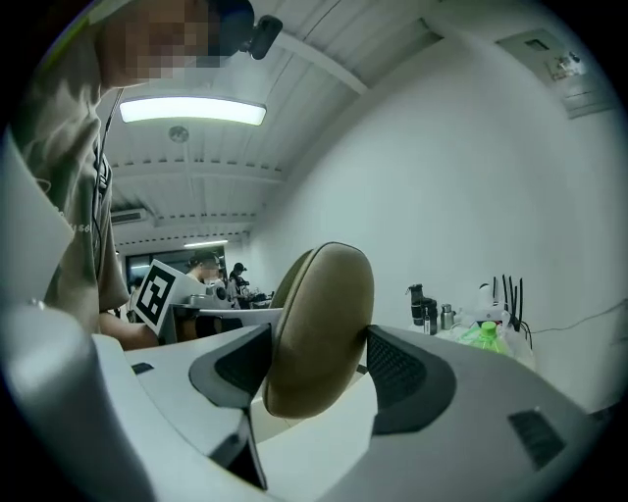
Between the spot at pixel x=281, y=262 and the spot at pixel x=283, y=181, the one more in the foreground is the spot at pixel x=283, y=181.
Between the spot at pixel x=278, y=121 and the spot at pixel x=262, y=256, the one more in the foreground is the spot at pixel x=278, y=121.
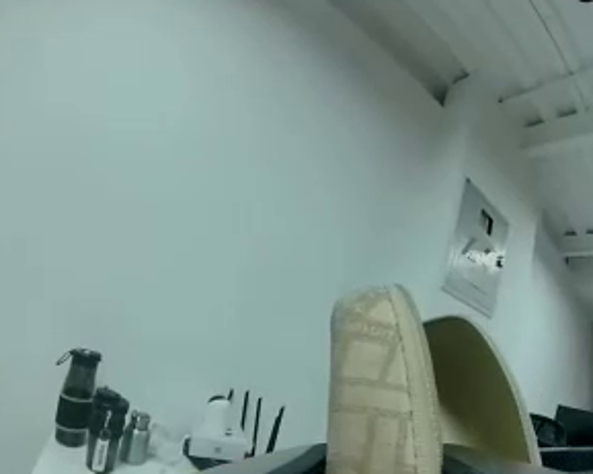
Between the spot at pixel x=263, y=148 and the spot at pixel x=397, y=124, the one more in the foreground is the spot at pixel x=263, y=148.
Between the spot at pixel x=563, y=296 and the spot at pixel x=345, y=48, the one more in the foreground is the spot at pixel x=345, y=48.
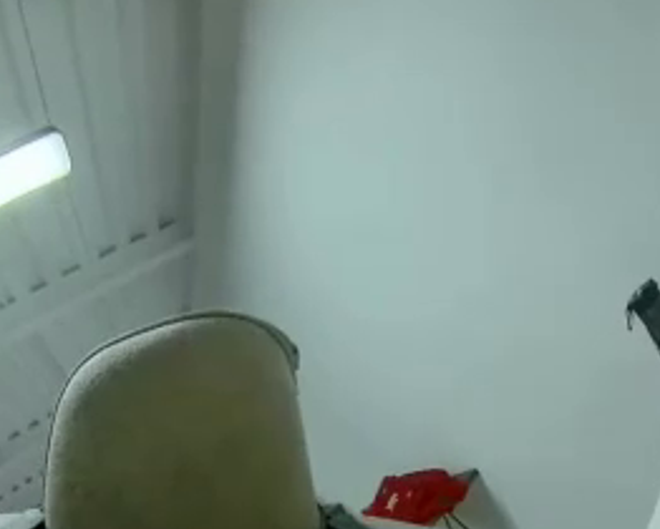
Between the spot at pixel x=248, y=59 and the spot at pixel x=394, y=409, the one more in the foreground is the spot at pixel x=248, y=59.
Between the spot at pixel x=89, y=39 and the spot at pixel x=154, y=507, the one more in the foreground is the spot at pixel x=154, y=507.
